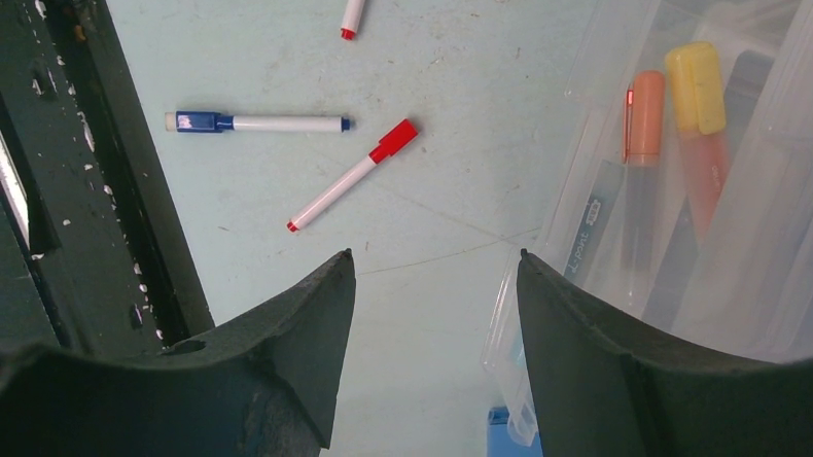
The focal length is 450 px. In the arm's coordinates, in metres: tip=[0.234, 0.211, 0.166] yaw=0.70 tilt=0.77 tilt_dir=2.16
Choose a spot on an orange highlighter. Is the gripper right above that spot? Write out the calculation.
Orange highlighter: pixel (692, 60)
Where the gripper would land: (412, 205)
Gap right in the picture ≈ 0.131 m
Gap up in the picture ≈ 0.082 m
Picture right, in the arm's axes = (cos(yaw), sin(yaw)) = (cos(0.70), sin(0.70)) = (0.765, 0.644)
Picture up, in the arm's axes = (-sin(yaw), cos(yaw)) = (-0.644, 0.765)
Move = gap right × picture right + gap up × picture up = 0.131 × (0.765, 0.644) + 0.082 × (-0.644, 0.765) = (0.047, 0.147) m
Goal = tip + move = (0.234, 0.211) + (0.047, 0.147) = (0.281, 0.358) m
Distance to move = √(0.047² + 0.147²) = 0.154 m
Lined up (within 0.02 m)? 0.154 ≥ 0.02, so no
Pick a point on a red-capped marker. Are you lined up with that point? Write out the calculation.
Red-capped marker: pixel (401, 135)
Where the gripper would land: (412, 205)
Gap right in the picture ≈ -0.008 m
Gap up in the picture ≈ 0.047 m
Picture right, in the arm's axes = (cos(yaw), sin(yaw)) = (cos(0.70), sin(0.70)) = (0.765, 0.644)
Picture up, in the arm's axes = (-sin(yaw), cos(yaw)) = (-0.644, 0.765)
Move = gap right × picture right + gap up × picture up = -0.008 × (0.765, 0.644) + 0.047 × (-0.644, 0.765) = (-0.036, 0.031) m
Goal = tip + move = (0.234, 0.211) + (-0.036, 0.031) = (0.198, 0.242) m
Distance to move = √((-0.036)² + 0.031²) = 0.048 m
Lined up (within 0.02 m)? 0.048 ≥ 0.02, so no
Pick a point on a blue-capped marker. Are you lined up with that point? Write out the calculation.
Blue-capped marker: pixel (186, 121)
Where the gripper would land: (412, 205)
Gap right in the picture ≈ -0.139 m
Gap up in the picture ≈ 0.054 m
Picture right, in the arm's axes = (cos(yaw), sin(yaw)) = (cos(0.70), sin(0.70)) = (0.765, 0.644)
Picture up, in the arm's axes = (-sin(yaw), cos(yaw)) = (-0.644, 0.765)
Move = gap right × picture right + gap up × picture up = -0.139 × (0.765, 0.644) + 0.054 × (-0.644, 0.765) = (-0.141, -0.048) m
Goal = tip + move = (0.234, 0.211) + (-0.141, -0.048) = (0.093, 0.163) m
Distance to move = √((-0.141)² + (-0.048)²) = 0.149 m
Lined up (within 0.02 m)? 0.149 ≥ 0.02, so no
